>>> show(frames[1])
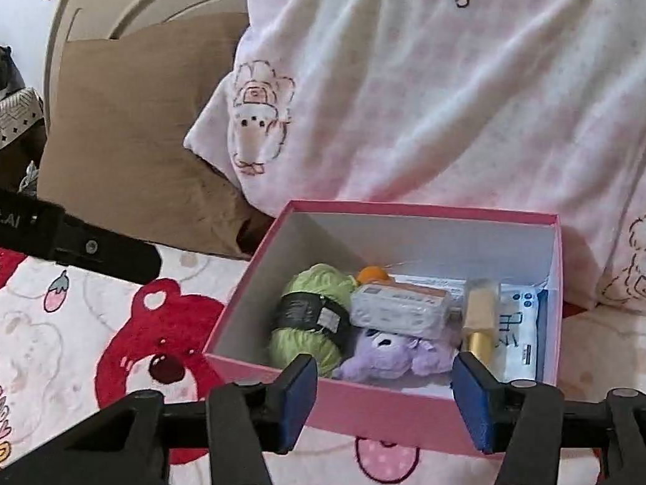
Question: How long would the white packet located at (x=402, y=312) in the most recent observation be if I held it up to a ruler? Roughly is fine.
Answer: Roughly 0.09 m.

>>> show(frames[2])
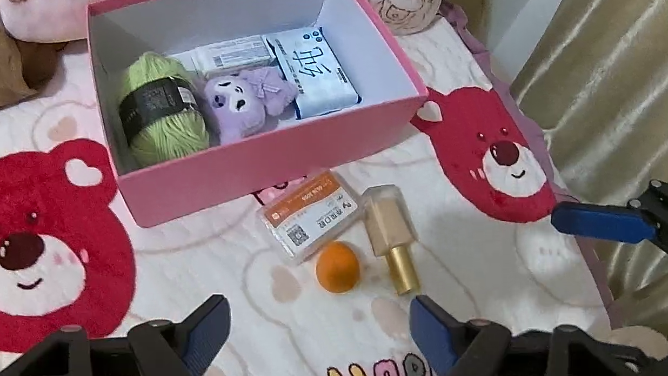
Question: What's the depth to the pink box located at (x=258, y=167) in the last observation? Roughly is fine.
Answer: Close to 0.34 m.

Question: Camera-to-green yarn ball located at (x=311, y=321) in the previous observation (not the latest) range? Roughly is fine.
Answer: Depth: 0.42 m.

